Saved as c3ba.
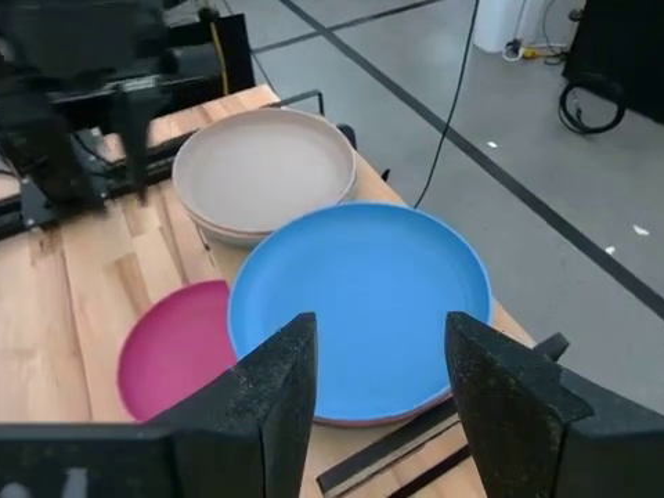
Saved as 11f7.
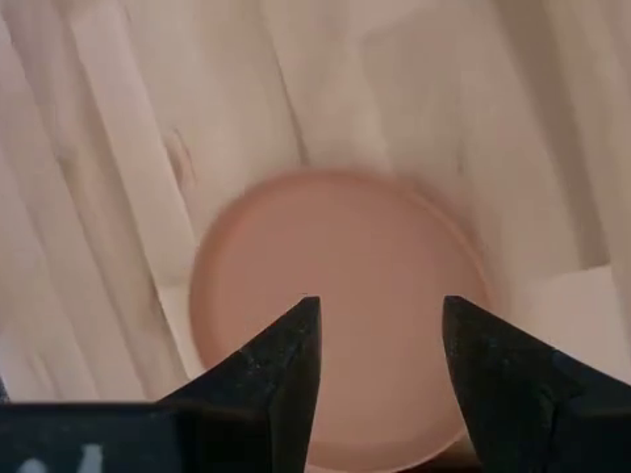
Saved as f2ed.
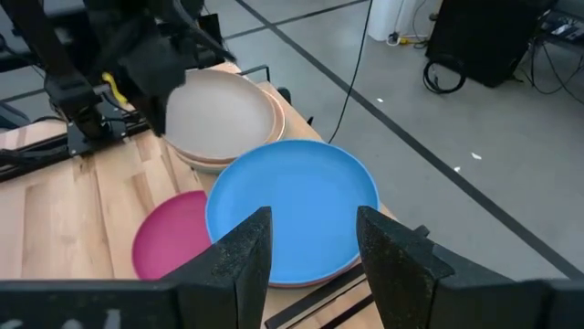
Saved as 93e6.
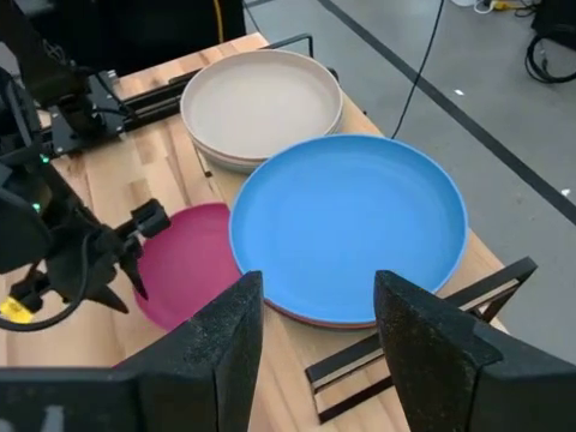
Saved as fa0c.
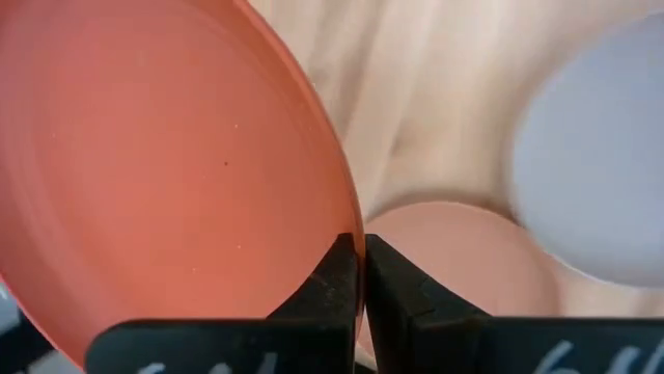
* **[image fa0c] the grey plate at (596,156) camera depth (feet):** 0.8
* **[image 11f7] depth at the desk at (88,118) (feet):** 1.0
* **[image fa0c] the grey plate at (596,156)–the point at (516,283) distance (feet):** 0.4
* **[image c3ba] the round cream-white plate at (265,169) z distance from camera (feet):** 1.7
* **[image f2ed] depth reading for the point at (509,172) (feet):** 5.8
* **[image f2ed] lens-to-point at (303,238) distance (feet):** 1.1
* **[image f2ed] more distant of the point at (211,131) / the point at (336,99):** point at (336,99)
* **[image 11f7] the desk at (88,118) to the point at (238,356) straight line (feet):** 1.0
